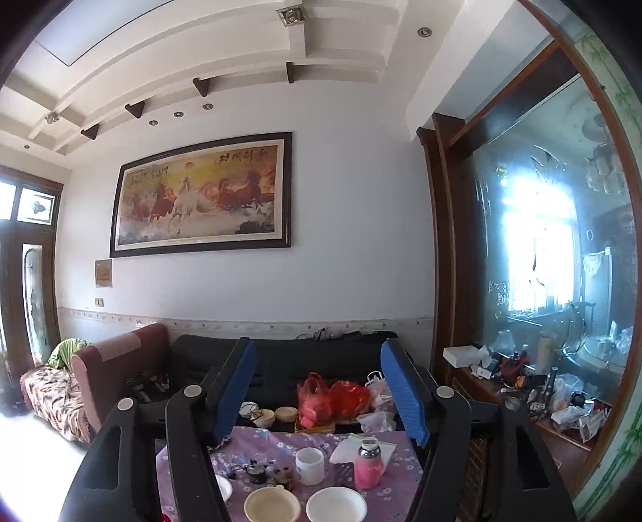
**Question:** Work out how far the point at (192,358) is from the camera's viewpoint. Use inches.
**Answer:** 65.0

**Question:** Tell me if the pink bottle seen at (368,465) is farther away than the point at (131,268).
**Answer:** no

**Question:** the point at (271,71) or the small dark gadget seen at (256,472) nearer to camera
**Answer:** small dark gadget seen at (256,472)

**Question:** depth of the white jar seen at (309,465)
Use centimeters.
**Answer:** 56.4

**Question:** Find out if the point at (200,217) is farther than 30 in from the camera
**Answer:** yes

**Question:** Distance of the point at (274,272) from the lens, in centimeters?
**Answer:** 190.6

